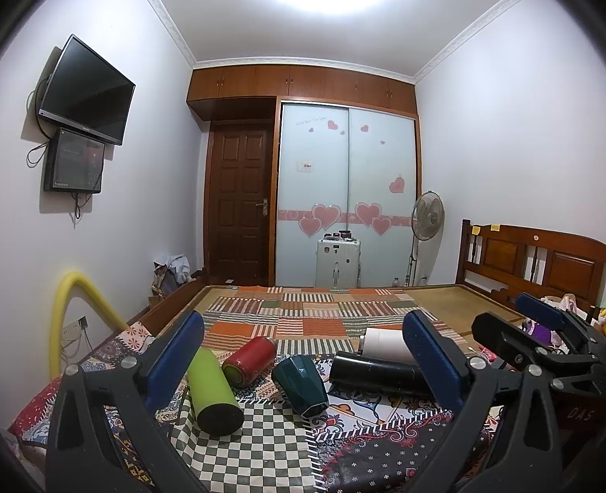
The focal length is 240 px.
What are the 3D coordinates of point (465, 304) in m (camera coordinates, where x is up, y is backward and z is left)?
(-0.363, -1.200, -0.999)

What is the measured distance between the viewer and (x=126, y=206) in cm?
133.9

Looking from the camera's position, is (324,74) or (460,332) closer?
(460,332)

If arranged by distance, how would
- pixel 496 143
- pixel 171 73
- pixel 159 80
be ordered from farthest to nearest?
pixel 171 73 → pixel 159 80 → pixel 496 143

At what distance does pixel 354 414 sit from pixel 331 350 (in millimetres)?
522

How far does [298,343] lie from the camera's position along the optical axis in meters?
0.864

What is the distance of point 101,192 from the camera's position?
3.386 ft

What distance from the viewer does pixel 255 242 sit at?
2.927 metres

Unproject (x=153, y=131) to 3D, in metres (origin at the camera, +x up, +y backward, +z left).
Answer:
(0.952, -1.540, 1.246)

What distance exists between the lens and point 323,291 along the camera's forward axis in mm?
1515

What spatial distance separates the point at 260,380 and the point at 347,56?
273.5 cm

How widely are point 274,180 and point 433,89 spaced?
1936 millimetres

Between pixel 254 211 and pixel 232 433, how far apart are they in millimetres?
2768

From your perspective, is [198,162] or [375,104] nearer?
[375,104]

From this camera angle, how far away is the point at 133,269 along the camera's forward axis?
57.10 inches

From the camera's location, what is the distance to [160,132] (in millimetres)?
1666

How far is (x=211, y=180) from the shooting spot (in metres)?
2.803

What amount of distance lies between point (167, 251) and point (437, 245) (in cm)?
260.9

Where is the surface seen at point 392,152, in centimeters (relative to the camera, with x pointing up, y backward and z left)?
(98.7, -226.9, -94.8)

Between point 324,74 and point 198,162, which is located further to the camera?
point 198,162

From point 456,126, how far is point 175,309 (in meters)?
2.421

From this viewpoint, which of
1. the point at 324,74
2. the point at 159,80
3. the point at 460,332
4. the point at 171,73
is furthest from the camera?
the point at 324,74

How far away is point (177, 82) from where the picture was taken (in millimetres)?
1711
